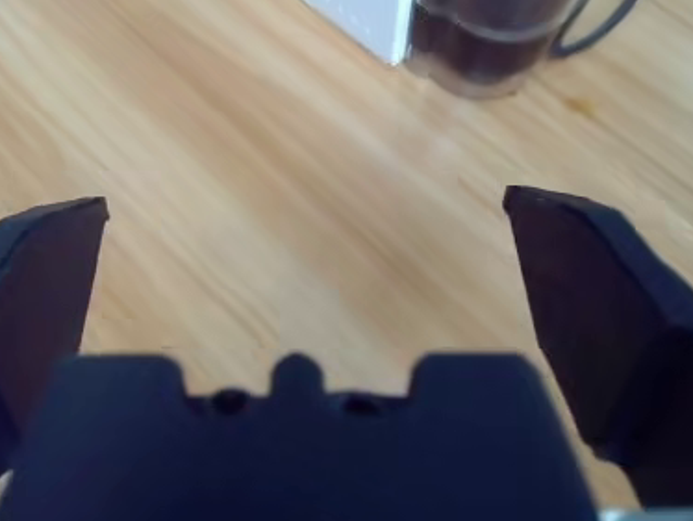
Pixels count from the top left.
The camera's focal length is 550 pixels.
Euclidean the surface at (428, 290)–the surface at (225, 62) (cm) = 19.9
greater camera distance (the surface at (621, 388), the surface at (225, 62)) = surface at (225, 62)
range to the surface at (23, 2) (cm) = 36.9
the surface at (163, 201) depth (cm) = 33.2
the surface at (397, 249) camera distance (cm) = 32.5
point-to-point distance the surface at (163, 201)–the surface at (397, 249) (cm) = 14.6
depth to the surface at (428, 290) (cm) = 32.0
